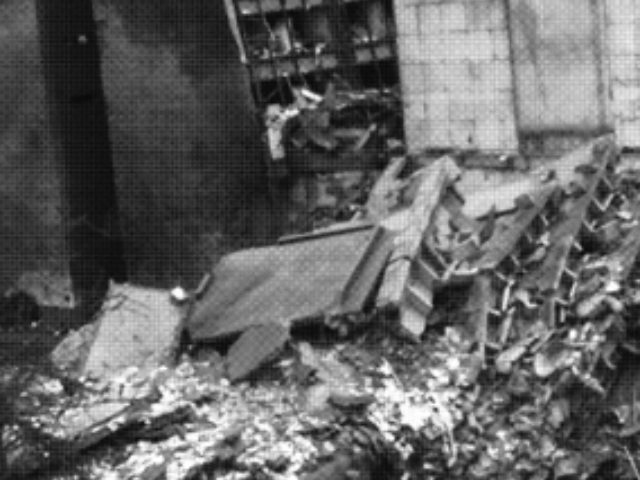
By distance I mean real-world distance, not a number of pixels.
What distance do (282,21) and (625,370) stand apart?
15975 mm

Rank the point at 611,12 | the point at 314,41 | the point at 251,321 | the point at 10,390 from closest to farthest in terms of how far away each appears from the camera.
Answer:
the point at 10,390 < the point at 251,321 < the point at 611,12 < the point at 314,41

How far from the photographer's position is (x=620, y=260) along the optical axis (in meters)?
25.7

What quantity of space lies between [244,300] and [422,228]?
3.19 meters

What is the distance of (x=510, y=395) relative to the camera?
24.2m

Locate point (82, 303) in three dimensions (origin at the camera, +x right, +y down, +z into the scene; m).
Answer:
(-5.41, 1.44, 38.03)

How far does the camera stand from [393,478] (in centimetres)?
2293

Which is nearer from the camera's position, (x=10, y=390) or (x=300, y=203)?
(x=10, y=390)

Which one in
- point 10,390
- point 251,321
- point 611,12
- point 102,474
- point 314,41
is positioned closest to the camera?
point 10,390

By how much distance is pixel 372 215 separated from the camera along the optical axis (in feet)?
101

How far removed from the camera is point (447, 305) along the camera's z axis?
26.1 m

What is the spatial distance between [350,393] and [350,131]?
1401cm

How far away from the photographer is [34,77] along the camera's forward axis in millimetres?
37896

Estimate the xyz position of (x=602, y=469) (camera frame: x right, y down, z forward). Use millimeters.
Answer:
(3951, 3209, 23175)

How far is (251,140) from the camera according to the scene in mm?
36702

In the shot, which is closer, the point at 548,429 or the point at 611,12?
the point at 548,429

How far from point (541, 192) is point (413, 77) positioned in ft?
28.8

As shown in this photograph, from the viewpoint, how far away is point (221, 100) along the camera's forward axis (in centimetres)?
3691

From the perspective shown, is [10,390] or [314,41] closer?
[10,390]

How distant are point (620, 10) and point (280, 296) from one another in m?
10.0

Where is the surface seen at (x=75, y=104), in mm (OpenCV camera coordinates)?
(-5645, -3113, 38804)

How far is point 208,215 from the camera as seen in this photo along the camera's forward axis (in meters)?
37.7

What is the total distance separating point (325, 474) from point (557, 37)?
46.0 feet
